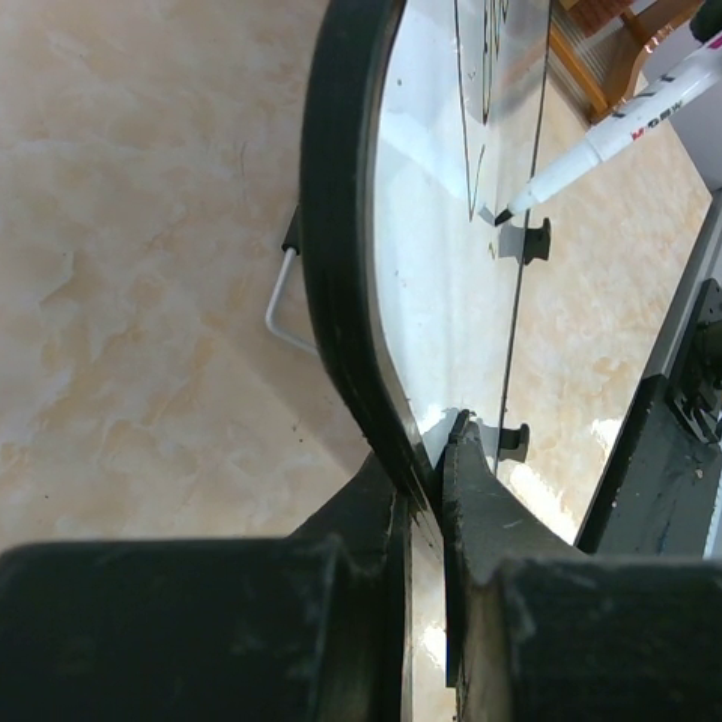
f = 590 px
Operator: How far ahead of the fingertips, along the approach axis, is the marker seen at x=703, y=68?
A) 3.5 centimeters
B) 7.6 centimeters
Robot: B)
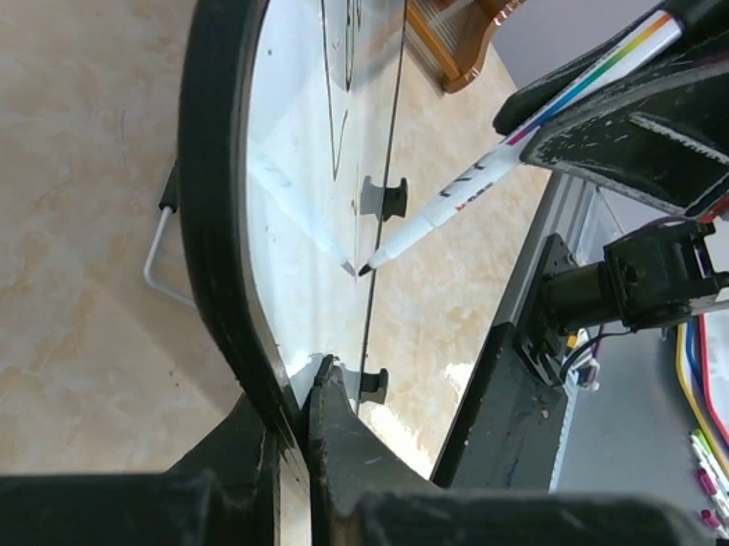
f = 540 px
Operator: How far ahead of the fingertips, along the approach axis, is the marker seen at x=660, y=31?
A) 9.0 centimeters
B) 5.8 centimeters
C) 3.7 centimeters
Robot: A)
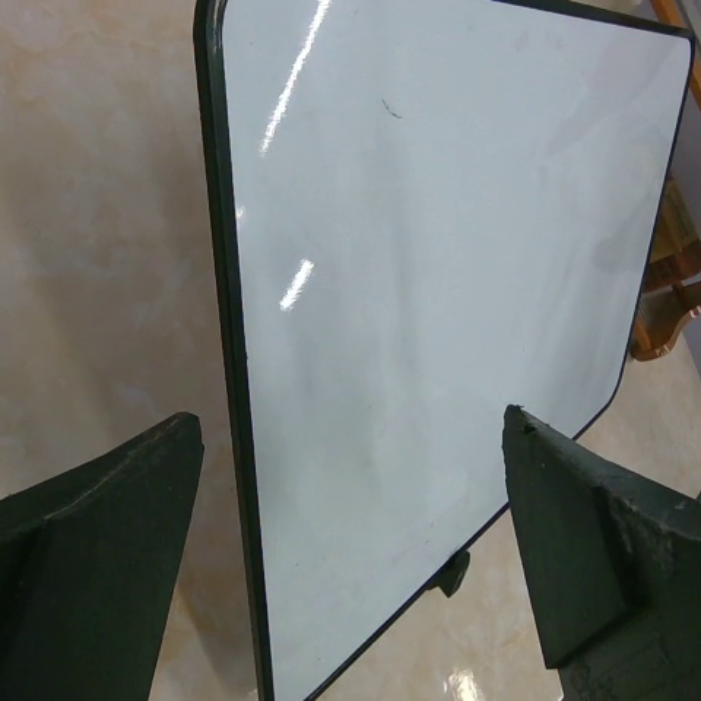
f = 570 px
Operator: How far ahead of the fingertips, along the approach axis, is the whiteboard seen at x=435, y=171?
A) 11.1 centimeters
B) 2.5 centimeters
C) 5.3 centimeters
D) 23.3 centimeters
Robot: A)
